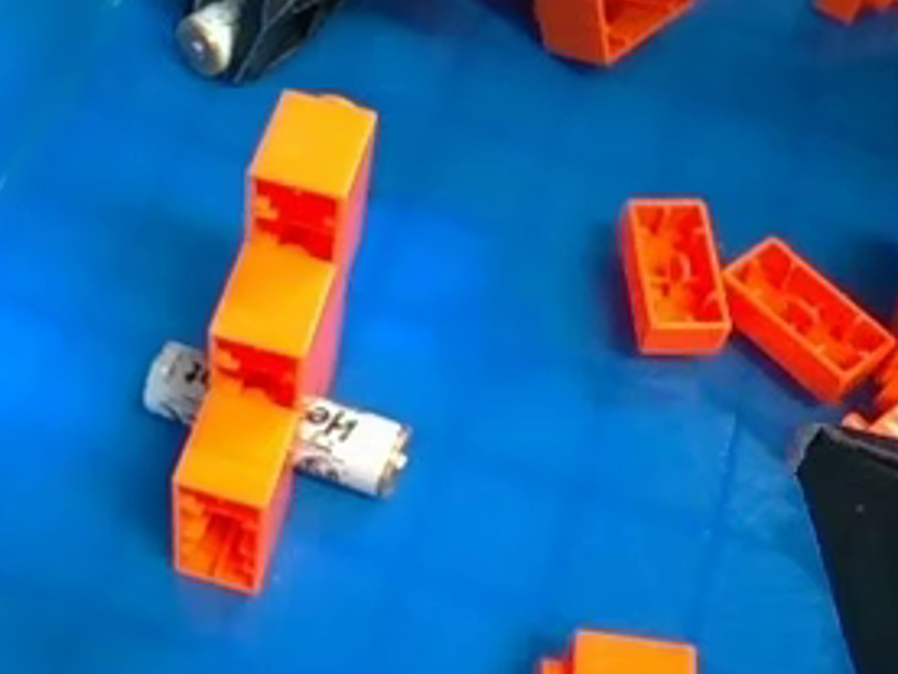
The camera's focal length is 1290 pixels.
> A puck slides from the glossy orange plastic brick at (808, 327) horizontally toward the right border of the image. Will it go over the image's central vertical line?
no
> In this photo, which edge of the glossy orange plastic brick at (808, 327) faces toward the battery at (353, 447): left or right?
left
